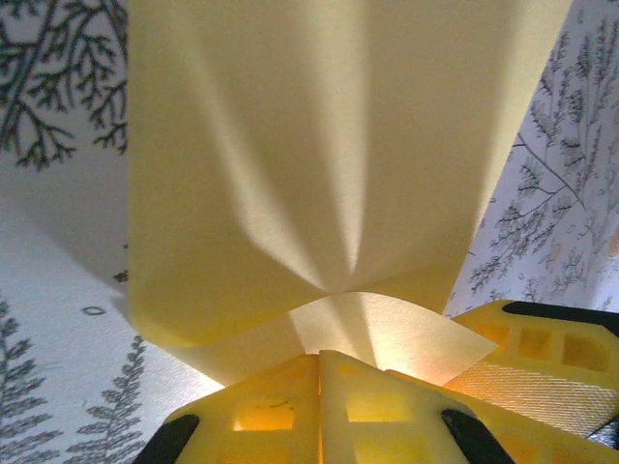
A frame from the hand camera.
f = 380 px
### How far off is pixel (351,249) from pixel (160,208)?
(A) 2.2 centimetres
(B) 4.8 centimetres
B

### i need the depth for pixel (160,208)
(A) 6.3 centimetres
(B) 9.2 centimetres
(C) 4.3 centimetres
A

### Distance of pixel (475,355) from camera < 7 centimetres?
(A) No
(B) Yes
A

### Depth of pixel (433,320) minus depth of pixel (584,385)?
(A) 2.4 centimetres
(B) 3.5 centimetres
A

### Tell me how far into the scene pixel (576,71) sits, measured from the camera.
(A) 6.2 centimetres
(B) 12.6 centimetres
B

